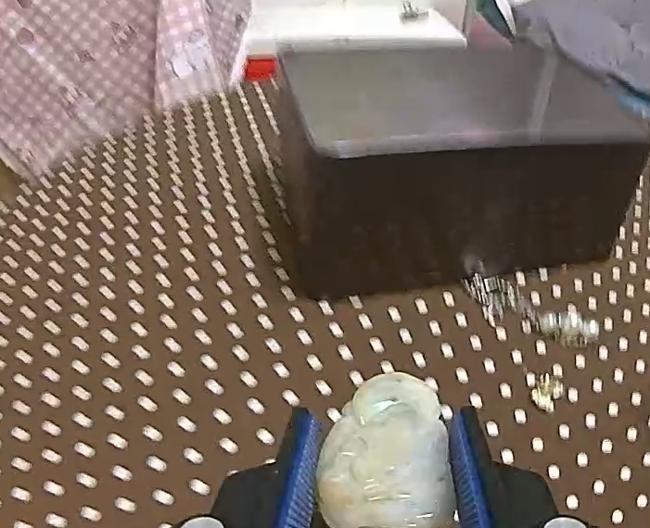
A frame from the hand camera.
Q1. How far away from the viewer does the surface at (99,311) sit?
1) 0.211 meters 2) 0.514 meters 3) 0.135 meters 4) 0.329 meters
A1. 1

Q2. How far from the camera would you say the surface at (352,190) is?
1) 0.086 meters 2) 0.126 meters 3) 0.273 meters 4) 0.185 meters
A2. 4

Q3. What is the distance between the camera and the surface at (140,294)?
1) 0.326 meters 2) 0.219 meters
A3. 2

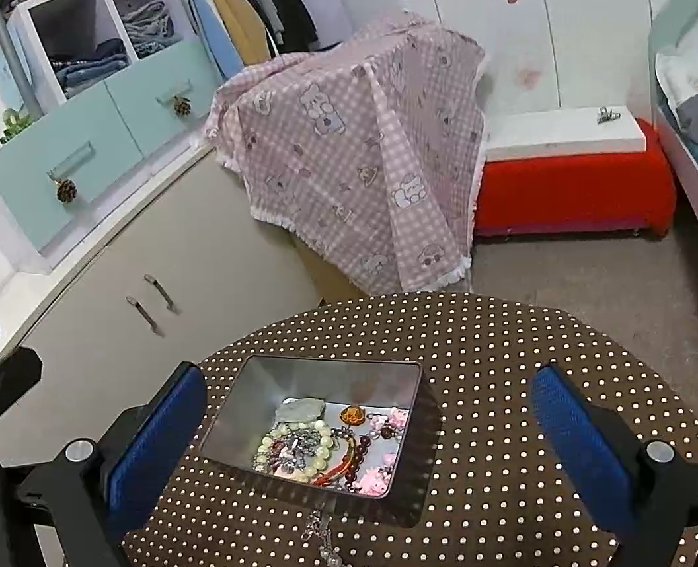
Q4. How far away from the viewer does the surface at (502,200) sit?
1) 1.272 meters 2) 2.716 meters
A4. 1

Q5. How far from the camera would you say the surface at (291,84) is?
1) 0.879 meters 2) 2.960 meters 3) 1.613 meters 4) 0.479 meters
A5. 1

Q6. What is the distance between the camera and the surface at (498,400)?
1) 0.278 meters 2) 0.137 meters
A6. 1

